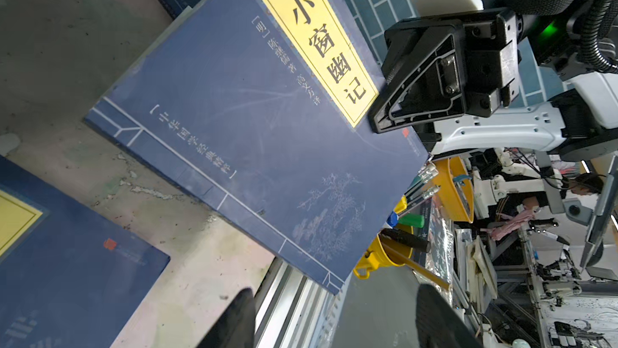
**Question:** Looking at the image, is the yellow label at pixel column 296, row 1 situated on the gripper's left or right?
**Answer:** left

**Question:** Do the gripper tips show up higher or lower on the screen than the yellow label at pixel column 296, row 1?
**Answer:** lower

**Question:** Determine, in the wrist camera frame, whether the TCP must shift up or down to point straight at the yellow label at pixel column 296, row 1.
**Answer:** up

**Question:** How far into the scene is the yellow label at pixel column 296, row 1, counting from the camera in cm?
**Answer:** 14.5 cm

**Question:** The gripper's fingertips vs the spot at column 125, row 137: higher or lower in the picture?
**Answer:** lower

